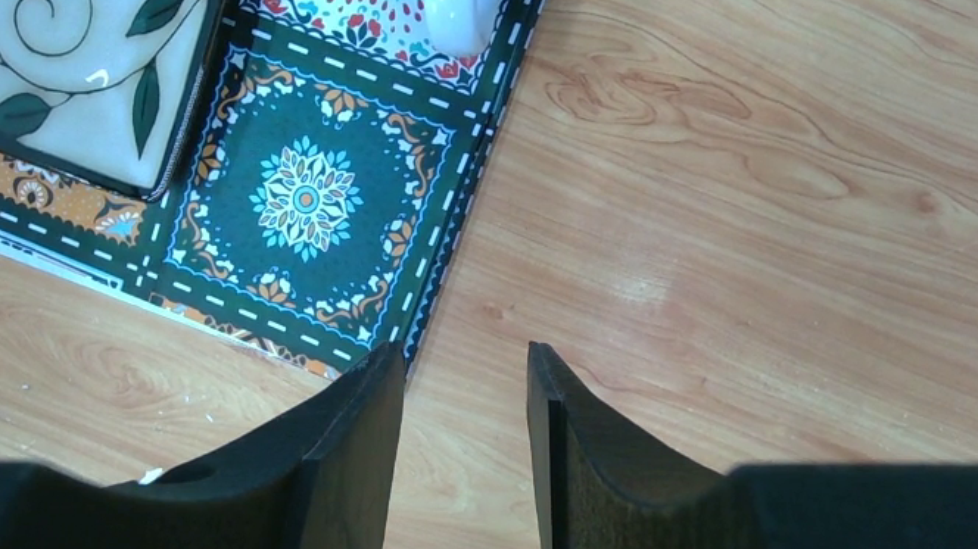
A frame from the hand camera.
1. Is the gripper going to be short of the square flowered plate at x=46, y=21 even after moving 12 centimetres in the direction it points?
yes
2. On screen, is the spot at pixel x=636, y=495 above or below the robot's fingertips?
below
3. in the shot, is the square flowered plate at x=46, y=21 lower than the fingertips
no
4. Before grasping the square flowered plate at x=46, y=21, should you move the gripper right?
no
